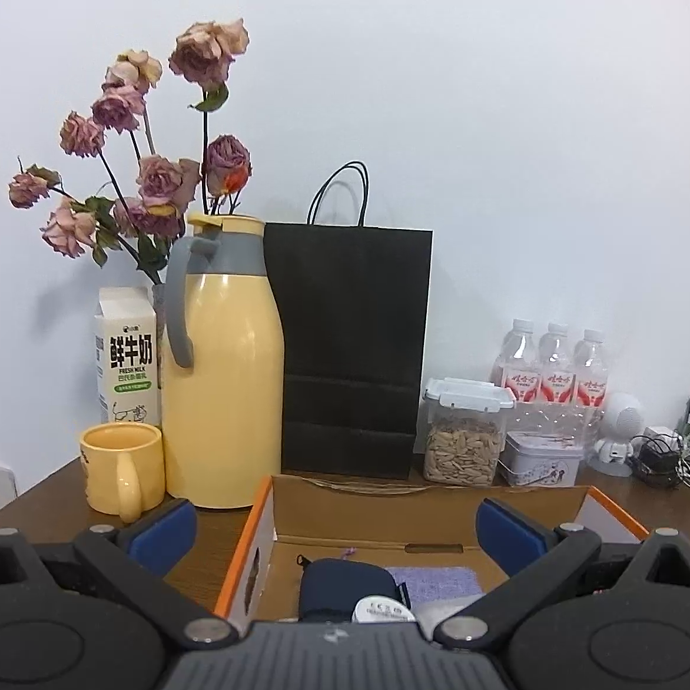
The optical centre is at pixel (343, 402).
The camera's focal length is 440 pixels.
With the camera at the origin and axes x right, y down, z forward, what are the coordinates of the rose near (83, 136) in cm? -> [-33.0, -33.3, 42.7]
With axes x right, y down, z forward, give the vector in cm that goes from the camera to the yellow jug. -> [-11.3, -4.9, 42.4]
